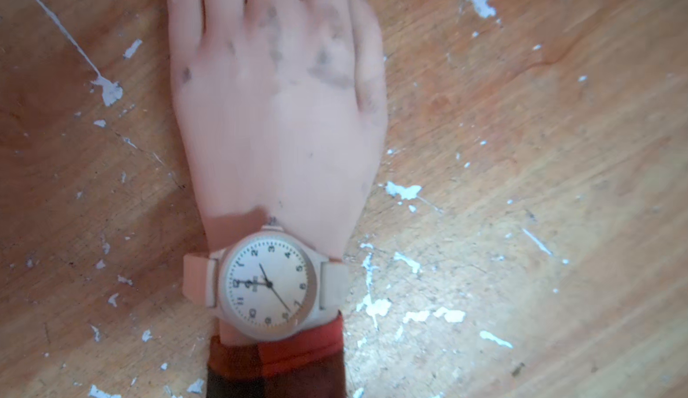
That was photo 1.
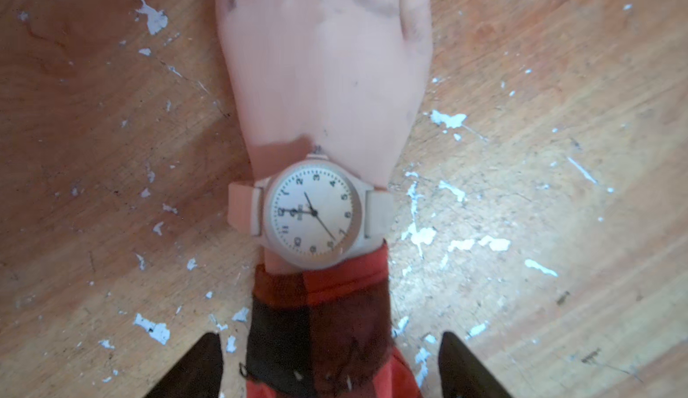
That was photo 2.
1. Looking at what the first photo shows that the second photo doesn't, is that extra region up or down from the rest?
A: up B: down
A
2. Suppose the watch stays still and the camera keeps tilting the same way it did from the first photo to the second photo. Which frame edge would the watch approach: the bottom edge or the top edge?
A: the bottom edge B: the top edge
B
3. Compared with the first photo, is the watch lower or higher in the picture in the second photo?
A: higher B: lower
A
